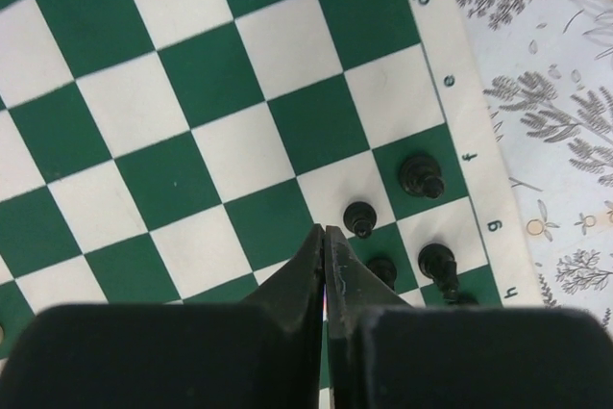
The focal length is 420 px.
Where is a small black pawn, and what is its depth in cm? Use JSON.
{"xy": [359, 214], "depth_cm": 19.3}
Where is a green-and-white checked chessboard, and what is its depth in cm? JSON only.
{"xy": [179, 95], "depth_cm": 18.5}
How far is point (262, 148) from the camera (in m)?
0.19
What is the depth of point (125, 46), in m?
0.18
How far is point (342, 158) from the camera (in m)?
0.19
